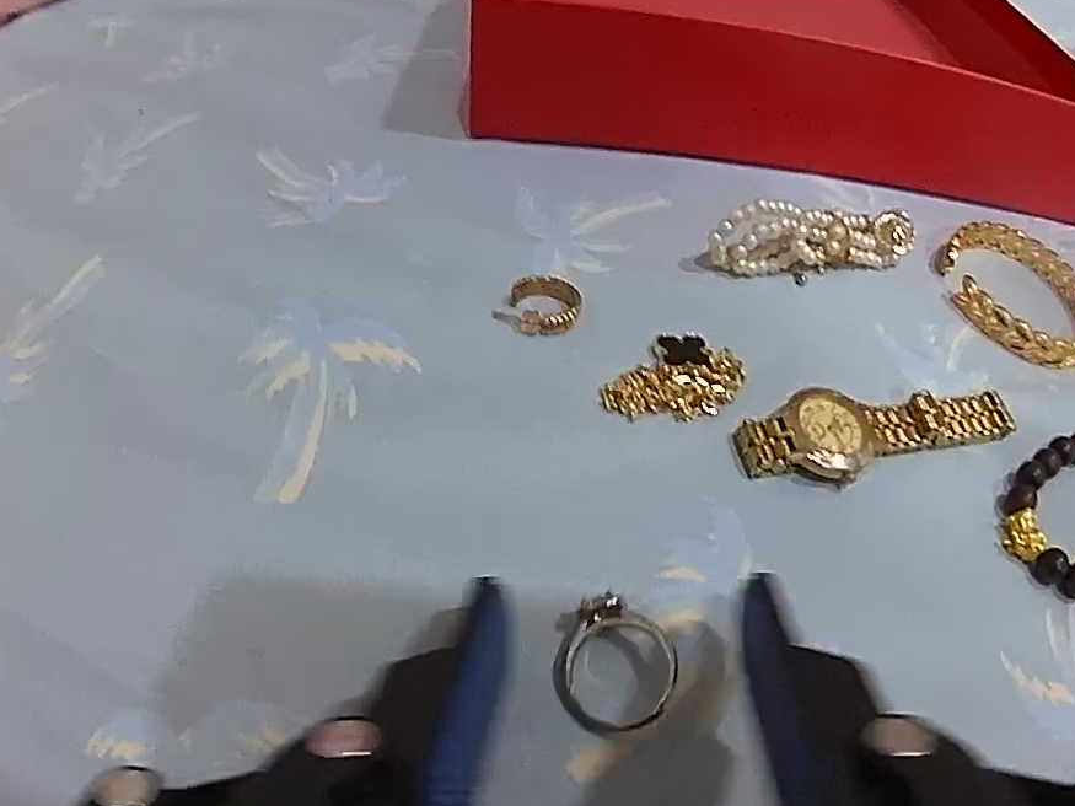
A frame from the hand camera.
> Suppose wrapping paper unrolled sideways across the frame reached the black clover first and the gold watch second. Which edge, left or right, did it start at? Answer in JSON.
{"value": "left"}
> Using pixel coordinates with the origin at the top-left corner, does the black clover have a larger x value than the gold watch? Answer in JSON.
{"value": "no"}
